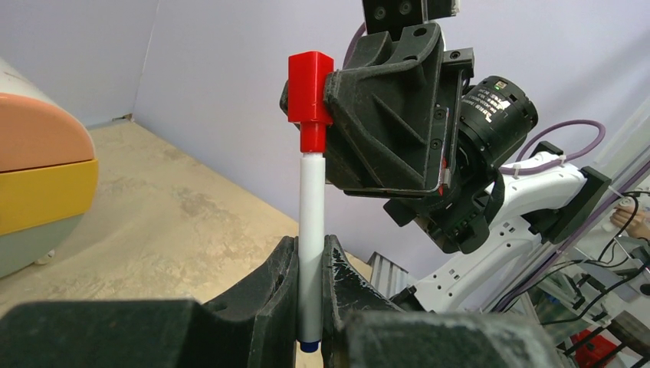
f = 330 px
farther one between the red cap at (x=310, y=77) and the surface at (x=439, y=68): the surface at (x=439, y=68)
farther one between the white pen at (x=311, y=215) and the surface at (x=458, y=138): the surface at (x=458, y=138)
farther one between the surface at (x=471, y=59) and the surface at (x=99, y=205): the surface at (x=99, y=205)
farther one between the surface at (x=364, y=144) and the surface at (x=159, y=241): the surface at (x=159, y=241)
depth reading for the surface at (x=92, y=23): 0.63 metres
